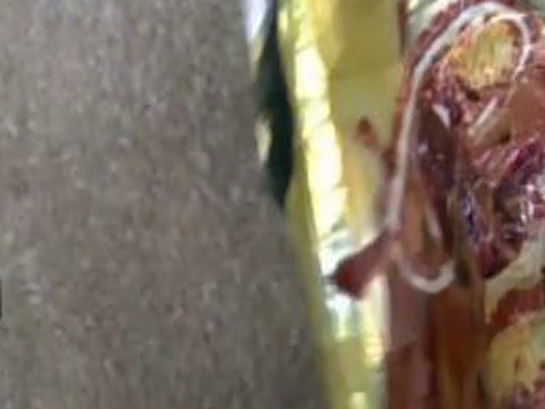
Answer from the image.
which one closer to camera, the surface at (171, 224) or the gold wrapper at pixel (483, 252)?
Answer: the gold wrapper at pixel (483, 252)
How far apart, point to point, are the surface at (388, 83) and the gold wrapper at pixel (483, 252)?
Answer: ~1.2 inches
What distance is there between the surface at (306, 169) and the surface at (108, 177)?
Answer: ~2.0 inches
